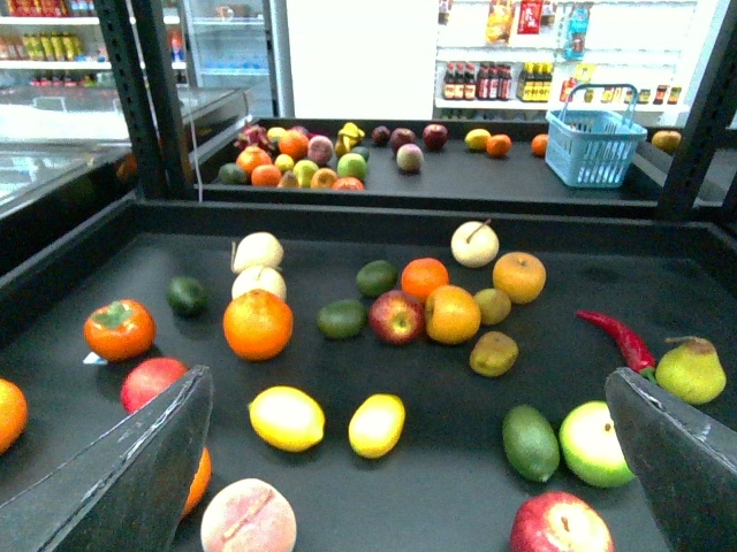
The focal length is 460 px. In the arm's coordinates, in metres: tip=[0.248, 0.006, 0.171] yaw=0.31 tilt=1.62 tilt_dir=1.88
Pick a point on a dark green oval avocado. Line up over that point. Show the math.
Dark green oval avocado: pixel (530, 442)
Going straight down, the gripper lands: below the image
Gap right in the image ~ 0.157 m
Gap up in the image ~ 0.275 m
Image right, in the arm's axes = (cos(yaw), sin(yaw)) = (cos(0.31), sin(0.31)) = (0.952, 0.305)
Image up, in the arm's axes = (-sin(yaw), cos(yaw)) = (-0.305, 0.952)
Move = gap right * image right + gap up * image up = 0.157 * (0.952, 0.305) + 0.275 * (-0.305, 0.952) = (0.066, 0.310) m
Goal = tip + move = (0.248, 0.006) + (0.066, 0.310) = (0.314, 0.316) m
Length of the move = sqrt(0.066**2 + 0.310**2) = 0.317 m
Lined up already (within 0.02 m)? 0.317 >= 0.02, so no
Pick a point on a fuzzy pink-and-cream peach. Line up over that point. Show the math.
Fuzzy pink-and-cream peach: pixel (248, 519)
Going straight down, the gripper lands: below the image
Gap right in the image ~ -0.116 m
Gap up in the image ~ 0.170 m
Image right, in the arm's axes = (cos(yaw), sin(yaw)) = (cos(0.31), sin(0.31)) = (0.952, 0.305)
Image up, in the arm's axes = (-sin(yaw), cos(yaw)) = (-0.305, 0.952)
Move = gap right * image right + gap up * image up = -0.116 * (0.952, 0.305) + 0.170 * (-0.305, 0.952) = (-0.162, 0.126) m
Goal = tip + move = (0.248, 0.006) + (-0.162, 0.126) = (0.086, 0.132) m
Length of the move = sqrt((-0.162)**2 + 0.126**2) = 0.205 m
Lined up already (within 0.02 m)? 0.205 >= 0.02, so no
